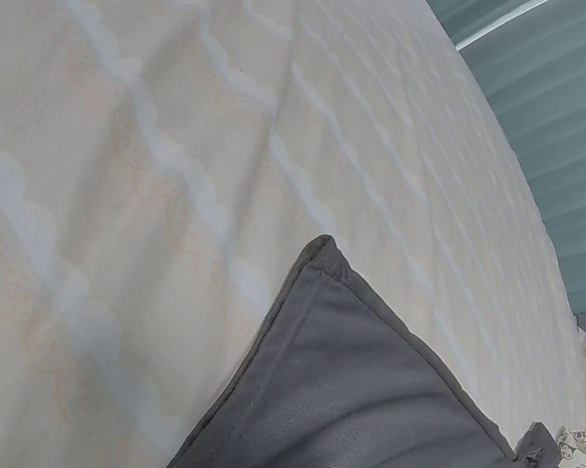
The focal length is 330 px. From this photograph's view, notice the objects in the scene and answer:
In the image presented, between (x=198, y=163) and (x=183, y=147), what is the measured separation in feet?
0.040

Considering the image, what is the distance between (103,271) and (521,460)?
1.611 feet

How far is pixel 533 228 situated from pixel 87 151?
3.396ft

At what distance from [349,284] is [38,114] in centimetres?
18.6

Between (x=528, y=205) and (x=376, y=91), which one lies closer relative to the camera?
(x=376, y=91)

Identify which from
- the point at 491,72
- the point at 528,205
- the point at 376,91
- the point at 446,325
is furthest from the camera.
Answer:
the point at 491,72

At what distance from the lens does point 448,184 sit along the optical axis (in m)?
0.404

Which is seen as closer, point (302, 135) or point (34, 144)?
point (34, 144)

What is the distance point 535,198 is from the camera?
1299mm

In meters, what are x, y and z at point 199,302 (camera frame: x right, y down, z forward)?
(-0.041, 0.029, 0.140)

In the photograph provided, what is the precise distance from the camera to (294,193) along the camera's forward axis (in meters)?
0.209

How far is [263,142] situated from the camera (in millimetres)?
200

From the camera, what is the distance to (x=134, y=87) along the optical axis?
160 millimetres

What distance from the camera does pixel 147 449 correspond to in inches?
4.00

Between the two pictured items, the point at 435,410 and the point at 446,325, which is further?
the point at 446,325

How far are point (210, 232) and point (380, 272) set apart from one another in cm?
13.5

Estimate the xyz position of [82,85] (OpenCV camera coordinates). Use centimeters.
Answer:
(-10.2, -7.8, 14.6)

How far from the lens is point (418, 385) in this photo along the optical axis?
0.208 meters

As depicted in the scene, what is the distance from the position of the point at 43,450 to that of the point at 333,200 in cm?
21.2

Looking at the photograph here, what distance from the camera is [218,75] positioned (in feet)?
0.673

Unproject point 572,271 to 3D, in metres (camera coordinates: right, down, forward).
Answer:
(1.359, 0.104, 1.296)

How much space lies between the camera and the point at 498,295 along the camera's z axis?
0.409 meters

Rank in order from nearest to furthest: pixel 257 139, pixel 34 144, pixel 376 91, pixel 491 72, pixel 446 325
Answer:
pixel 34 144
pixel 257 139
pixel 446 325
pixel 376 91
pixel 491 72
